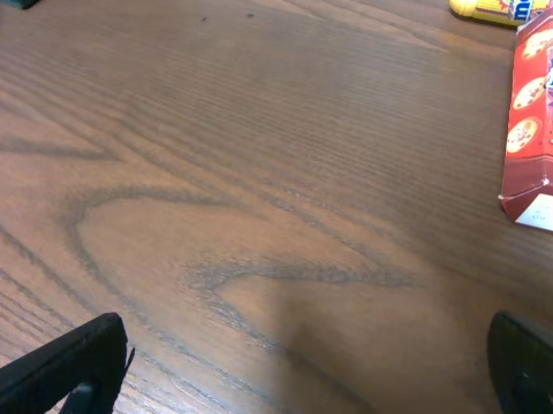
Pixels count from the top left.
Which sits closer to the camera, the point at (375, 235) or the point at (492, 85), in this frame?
It's the point at (375, 235).
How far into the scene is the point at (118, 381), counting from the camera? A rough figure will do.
10 cm or so.
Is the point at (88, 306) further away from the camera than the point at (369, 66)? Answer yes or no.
no
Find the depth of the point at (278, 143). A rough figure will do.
Depth: 24 cm.
